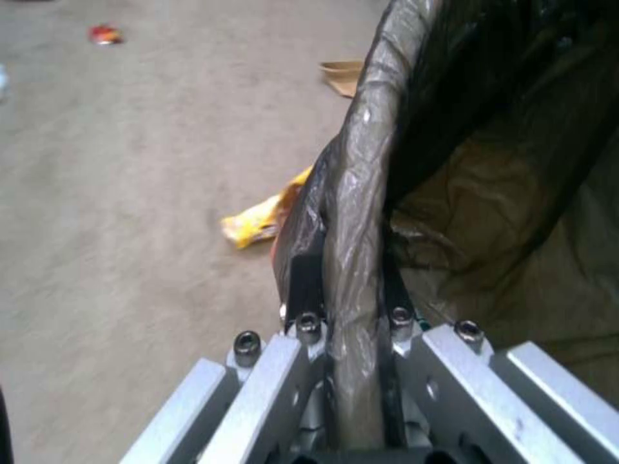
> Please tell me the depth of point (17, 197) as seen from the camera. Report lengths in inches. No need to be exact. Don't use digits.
Nineteen inches
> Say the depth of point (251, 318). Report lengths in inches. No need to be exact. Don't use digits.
Sixteen inches
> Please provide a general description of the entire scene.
The photo looks down past a metal gripper with visible bolts towards a pale, plain floor. Dark, shiny, translucent plastic occupies much of the right side, with a rolled or folded edge running up the middle. A few small pieces of what appears to be litter are scattered on the floor.
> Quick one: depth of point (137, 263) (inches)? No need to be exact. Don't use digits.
Seventeen inches
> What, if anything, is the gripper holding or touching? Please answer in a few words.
The edge of a dark plastic bag.
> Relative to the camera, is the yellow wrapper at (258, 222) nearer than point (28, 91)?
Yes
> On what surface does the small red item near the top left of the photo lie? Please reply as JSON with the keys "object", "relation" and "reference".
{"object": "small red item", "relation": "on", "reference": "floor"}
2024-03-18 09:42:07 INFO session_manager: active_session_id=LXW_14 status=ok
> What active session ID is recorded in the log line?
The recorded active session ID is LXW_14.
